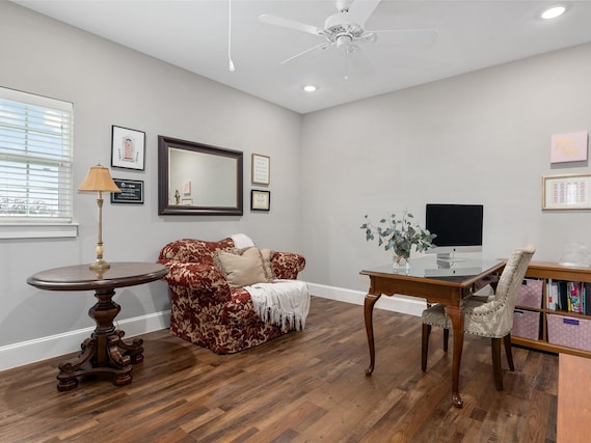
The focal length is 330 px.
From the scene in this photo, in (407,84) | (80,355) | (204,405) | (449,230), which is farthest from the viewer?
(407,84)

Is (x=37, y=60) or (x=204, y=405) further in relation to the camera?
(x=37, y=60)

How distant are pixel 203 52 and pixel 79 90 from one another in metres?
1.14

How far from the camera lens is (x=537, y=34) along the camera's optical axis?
2842 mm

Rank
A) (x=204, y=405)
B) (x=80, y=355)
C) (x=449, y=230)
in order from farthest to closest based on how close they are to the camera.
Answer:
(x=449, y=230), (x=80, y=355), (x=204, y=405)

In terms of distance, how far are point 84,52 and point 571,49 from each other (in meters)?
4.37

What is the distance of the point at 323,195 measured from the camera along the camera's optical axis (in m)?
4.90

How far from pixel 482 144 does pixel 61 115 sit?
4006 mm

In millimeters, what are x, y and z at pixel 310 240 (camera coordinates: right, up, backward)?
(222, -283, -5060)

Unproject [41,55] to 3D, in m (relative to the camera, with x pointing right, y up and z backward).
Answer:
(-2.02, 1.32, -2.67)

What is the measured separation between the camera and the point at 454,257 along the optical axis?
11.0 feet

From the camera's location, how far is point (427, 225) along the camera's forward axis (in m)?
3.08

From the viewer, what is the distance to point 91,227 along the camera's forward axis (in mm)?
2956

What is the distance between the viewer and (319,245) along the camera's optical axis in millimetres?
4949

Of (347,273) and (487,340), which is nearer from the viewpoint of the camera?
(487,340)

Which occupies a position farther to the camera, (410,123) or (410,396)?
(410,123)

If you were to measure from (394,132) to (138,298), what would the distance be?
3.47m

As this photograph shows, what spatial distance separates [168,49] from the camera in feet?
10.5

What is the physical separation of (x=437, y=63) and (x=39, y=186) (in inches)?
150

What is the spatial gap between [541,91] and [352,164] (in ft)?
7.09

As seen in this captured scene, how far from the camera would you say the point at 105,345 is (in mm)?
2443

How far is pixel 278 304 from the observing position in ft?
10.2

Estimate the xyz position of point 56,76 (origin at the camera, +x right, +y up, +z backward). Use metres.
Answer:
(-1.95, 1.19, -2.75)
